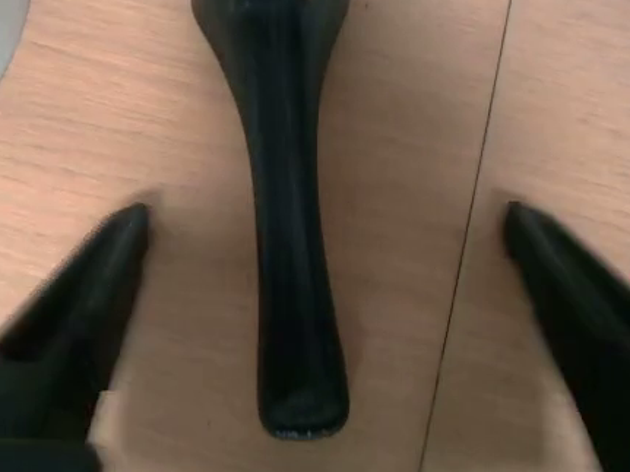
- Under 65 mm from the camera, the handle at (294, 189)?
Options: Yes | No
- No
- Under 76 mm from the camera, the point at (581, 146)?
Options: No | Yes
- No
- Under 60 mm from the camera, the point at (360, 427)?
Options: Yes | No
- No
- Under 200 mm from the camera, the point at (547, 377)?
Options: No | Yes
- Yes
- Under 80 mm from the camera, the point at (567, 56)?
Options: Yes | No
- No
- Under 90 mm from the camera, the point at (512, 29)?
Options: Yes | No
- No
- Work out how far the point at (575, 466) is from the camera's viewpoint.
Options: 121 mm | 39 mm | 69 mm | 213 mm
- 121 mm
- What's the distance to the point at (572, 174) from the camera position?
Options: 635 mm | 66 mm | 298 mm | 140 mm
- 140 mm
